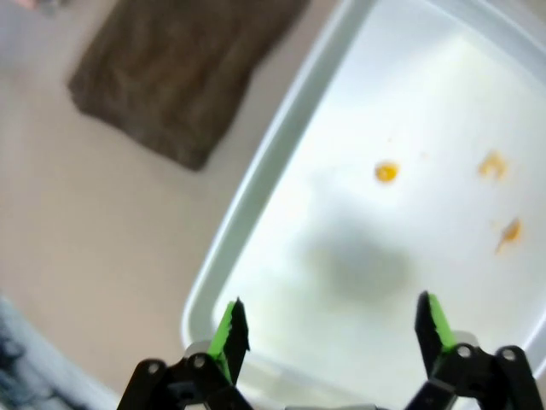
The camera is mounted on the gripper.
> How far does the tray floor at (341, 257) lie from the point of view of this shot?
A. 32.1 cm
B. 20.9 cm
B
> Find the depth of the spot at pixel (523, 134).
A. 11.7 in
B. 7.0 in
B
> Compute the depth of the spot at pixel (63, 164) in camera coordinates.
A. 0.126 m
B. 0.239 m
B
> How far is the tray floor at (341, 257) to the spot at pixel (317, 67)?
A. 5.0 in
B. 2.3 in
A
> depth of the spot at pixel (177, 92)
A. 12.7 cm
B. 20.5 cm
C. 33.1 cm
B
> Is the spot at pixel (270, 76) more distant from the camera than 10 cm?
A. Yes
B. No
A
